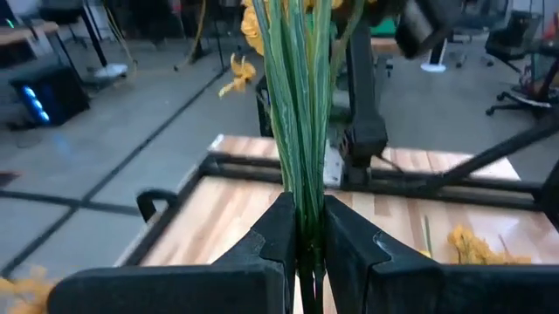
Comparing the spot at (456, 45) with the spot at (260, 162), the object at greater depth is the spot at (456, 45).
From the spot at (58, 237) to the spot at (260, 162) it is 1.7 m.
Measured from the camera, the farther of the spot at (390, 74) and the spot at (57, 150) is the spot at (390, 74).
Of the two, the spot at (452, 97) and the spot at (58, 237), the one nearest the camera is the spot at (58, 237).
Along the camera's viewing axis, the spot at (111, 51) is 4.6 m out.
